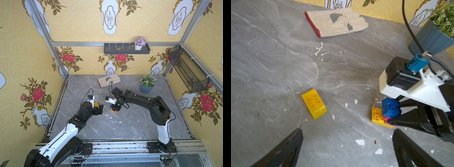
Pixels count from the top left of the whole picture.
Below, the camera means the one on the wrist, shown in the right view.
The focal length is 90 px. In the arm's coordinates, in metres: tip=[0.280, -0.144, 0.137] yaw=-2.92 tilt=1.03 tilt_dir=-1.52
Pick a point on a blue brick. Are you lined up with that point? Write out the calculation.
Blue brick: pixel (391, 107)
Spot straight below the gripper: (329, 137)
Offset right in the picture ~ 0.112 m
Offset up in the picture ~ 0.048 m
Picture right, in the arm's axes = (cos(yaw), sin(yaw)) = (cos(-2.92), sin(-2.92)) = (-0.976, -0.220)
Picture up, in the arm's axes = (-sin(yaw), cos(yaw)) = (0.220, -0.976)
Move = offset right * picture right + offset up * picture up = 0.112 * (-0.976, -0.220) + 0.048 * (0.220, -0.976) = (-0.099, -0.071) m
Target = tip + move = (0.280, -0.144) + (-0.099, -0.071) = (0.181, -0.215) m
Distance to move = sqrt((-0.099)**2 + (-0.071)**2) = 0.122 m
Lined up (within 0.02 m)? 0.122 >= 0.02, so no
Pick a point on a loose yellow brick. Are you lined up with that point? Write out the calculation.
Loose yellow brick: pixel (313, 106)
Spot straight below the gripper: (329, 137)
Offset right in the picture ~ -0.041 m
Offset up in the picture ~ 0.053 m
Picture right, in the arm's axes = (cos(yaw), sin(yaw)) = (cos(-2.92), sin(-2.92)) = (-0.976, -0.220)
Picture up, in the arm's axes = (-sin(yaw), cos(yaw)) = (0.220, -0.976)
Move = offset right * picture right + offset up * picture up = -0.041 * (-0.976, -0.220) + 0.053 * (0.220, -0.976) = (0.052, -0.043) m
Target = tip + move = (0.280, -0.144) + (0.052, -0.043) = (0.332, -0.187) m
Distance to move = sqrt(0.052**2 + (-0.043)**2) = 0.067 m
Lined up (within 0.02 m)? 0.067 >= 0.02, so no
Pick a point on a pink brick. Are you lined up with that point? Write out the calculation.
Pink brick: pixel (386, 118)
Spot straight below the gripper: (329, 137)
Offset right in the picture ~ 0.119 m
Offset up in the picture ~ 0.033 m
Picture right, in the arm's axes = (cos(yaw), sin(yaw)) = (cos(-2.92), sin(-2.92)) = (-0.976, -0.220)
Picture up, in the arm's axes = (-sin(yaw), cos(yaw)) = (0.220, -0.976)
Move = offset right * picture right + offset up * picture up = 0.119 * (-0.976, -0.220) + 0.033 * (0.220, -0.976) = (-0.109, -0.058) m
Target = tip + move = (0.280, -0.144) + (-0.109, -0.058) = (0.171, -0.202) m
Distance to move = sqrt((-0.109)**2 + (-0.058)**2) = 0.123 m
Lined up (within 0.02 m)? 0.123 >= 0.02, so no
